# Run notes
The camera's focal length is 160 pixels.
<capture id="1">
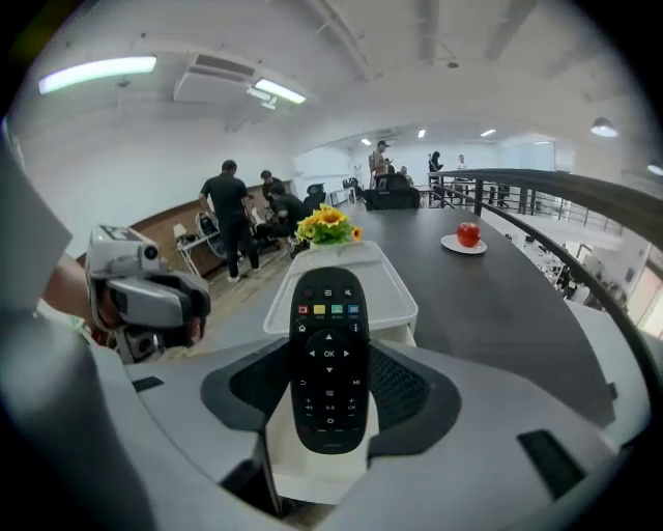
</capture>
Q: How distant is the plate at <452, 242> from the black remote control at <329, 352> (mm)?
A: 587 millimetres
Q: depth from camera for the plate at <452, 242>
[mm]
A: 466 millimetres
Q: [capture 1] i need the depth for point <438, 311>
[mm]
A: 260 millimetres
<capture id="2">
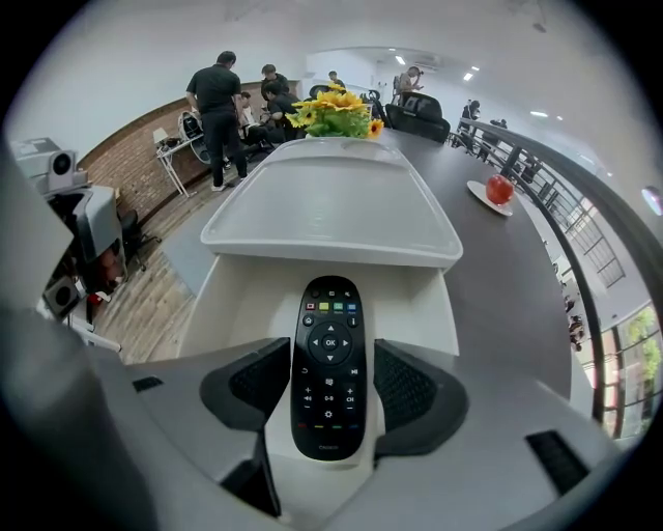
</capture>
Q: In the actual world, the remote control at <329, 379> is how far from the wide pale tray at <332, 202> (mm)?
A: 135 millimetres
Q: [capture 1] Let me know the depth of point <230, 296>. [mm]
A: 1940 millimetres
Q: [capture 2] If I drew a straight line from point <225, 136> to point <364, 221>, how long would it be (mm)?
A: 2351 millimetres
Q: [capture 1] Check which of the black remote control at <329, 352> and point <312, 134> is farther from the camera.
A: point <312, 134>
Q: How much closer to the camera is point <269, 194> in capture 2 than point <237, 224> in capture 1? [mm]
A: 1829 millimetres
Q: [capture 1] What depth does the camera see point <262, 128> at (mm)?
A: 3122 millimetres
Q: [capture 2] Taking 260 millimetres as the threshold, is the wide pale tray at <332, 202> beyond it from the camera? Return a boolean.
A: false
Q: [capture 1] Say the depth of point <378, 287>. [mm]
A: 237 millimetres
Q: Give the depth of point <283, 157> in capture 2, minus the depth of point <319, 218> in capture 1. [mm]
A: -254 millimetres
